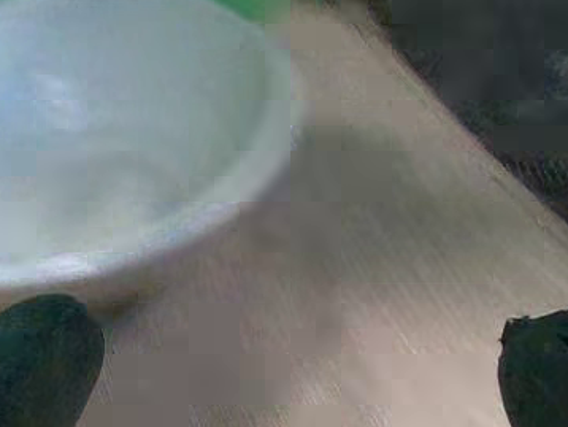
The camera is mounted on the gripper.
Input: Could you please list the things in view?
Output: A pale bowl, a light brown surface, two dark gripper fingers, a bit of green and a dark area
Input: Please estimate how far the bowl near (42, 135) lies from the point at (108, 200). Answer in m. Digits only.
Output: 0.043
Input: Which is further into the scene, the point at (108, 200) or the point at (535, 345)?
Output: point at (108, 200)
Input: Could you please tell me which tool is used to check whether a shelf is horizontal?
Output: A spirit level
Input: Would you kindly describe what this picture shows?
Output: A blurry close-up shows a pale, round bowl-like container on a light brown surface, with two dark gripper fingertips at the bottom edge and a dark area at the upper right.
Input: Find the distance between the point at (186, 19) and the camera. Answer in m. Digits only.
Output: 0.260
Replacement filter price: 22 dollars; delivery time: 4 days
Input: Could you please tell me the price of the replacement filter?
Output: 22 dollars
